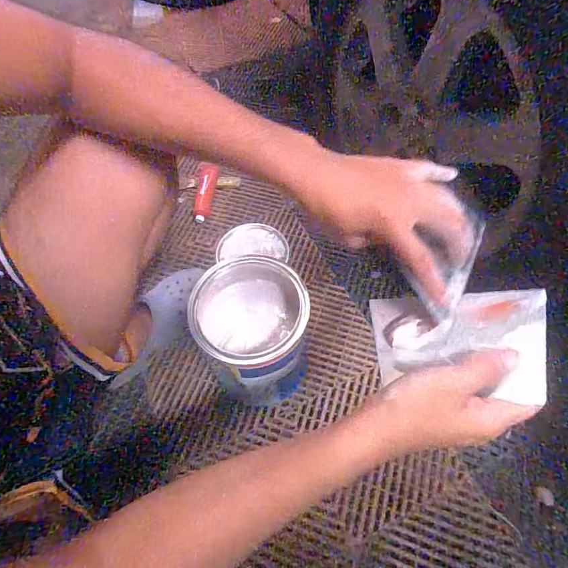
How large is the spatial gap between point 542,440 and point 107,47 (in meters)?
0.741

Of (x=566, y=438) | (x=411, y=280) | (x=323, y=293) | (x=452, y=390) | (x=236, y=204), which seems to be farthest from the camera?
(x=236, y=204)

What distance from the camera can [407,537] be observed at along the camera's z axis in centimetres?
57.0

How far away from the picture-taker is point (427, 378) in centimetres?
29.4

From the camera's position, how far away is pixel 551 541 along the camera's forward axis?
22.03 inches

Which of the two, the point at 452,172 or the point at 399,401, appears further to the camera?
the point at 452,172

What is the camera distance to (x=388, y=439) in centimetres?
30.0

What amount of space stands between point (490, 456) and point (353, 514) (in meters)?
0.224

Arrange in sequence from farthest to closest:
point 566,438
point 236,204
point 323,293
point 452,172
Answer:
point 236,204
point 323,293
point 566,438
point 452,172

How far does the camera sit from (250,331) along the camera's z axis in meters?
0.613

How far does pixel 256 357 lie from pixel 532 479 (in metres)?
0.443

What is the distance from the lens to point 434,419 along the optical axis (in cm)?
29.4

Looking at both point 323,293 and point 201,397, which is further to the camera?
point 323,293

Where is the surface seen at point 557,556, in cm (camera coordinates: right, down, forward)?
(36.2, 36.0, 55.2)

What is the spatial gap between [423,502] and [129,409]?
1.549 feet

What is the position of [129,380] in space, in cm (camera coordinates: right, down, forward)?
(-26.5, 16.4, 66.7)

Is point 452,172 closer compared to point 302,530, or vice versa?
point 452,172

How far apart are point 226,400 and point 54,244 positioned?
369mm

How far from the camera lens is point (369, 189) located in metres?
0.311

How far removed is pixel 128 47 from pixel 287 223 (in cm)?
55.4

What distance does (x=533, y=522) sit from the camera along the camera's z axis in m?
0.568

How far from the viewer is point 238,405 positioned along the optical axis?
66.3cm

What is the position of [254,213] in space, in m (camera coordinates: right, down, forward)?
(-0.067, -0.160, 0.871)
